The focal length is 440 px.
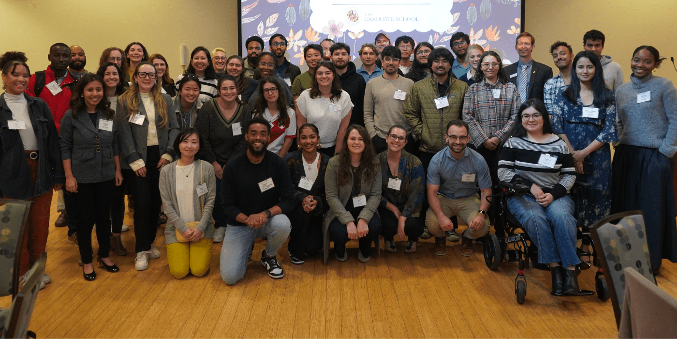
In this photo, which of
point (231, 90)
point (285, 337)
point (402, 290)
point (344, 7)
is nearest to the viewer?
point (285, 337)

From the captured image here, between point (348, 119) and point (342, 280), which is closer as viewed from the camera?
point (342, 280)

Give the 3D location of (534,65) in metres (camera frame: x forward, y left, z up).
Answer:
(4.21, -1.86, 0.99)

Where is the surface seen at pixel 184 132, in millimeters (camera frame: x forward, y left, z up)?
(3270, 1133, 269)

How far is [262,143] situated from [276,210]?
0.50 m

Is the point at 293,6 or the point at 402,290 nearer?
the point at 402,290

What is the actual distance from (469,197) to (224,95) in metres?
2.17

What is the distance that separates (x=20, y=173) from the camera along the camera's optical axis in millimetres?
2834

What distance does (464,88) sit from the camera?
13.0 feet

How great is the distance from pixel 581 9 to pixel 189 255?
21.9 feet

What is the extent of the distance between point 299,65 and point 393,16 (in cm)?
158

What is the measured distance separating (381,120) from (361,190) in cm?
87

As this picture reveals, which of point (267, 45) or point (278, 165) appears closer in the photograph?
point (278, 165)

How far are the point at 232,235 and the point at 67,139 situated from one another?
1297 mm

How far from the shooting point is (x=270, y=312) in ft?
8.77

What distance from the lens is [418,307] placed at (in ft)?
8.98

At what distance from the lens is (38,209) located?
3.01 meters

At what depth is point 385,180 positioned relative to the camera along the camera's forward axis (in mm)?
3600

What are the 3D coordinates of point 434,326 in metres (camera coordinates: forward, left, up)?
(2.50, -0.54, -0.88)

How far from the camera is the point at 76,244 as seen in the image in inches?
150

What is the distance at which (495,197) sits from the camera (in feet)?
10.8

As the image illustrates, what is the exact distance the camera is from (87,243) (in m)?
3.13

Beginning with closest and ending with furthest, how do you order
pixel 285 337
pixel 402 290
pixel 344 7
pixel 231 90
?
1. pixel 285 337
2. pixel 402 290
3. pixel 231 90
4. pixel 344 7
